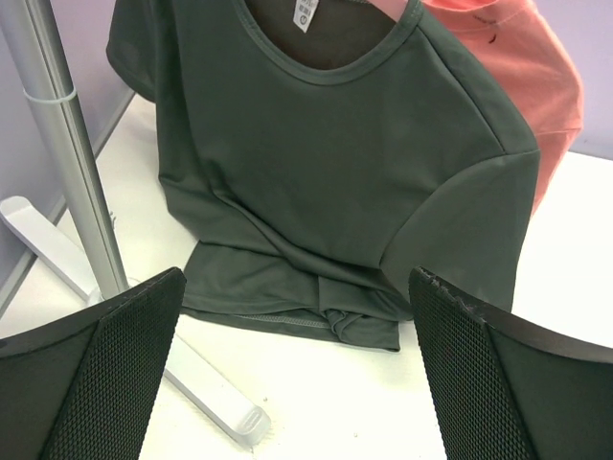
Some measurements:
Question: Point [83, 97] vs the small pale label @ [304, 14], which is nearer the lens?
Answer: the small pale label @ [304, 14]

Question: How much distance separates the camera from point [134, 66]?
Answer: 44.8cm

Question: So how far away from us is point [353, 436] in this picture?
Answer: 35.6cm

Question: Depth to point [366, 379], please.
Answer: 39.1cm

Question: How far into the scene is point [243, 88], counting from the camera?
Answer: 36.9cm

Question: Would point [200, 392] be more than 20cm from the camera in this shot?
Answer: yep

